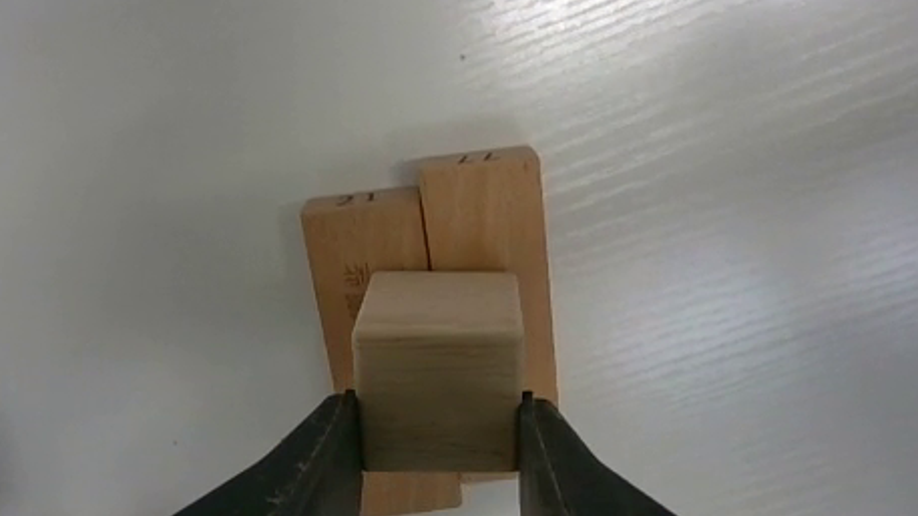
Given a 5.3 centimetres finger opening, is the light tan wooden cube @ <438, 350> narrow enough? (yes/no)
Yes.

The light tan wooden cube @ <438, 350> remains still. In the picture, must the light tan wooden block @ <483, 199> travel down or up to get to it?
Down.

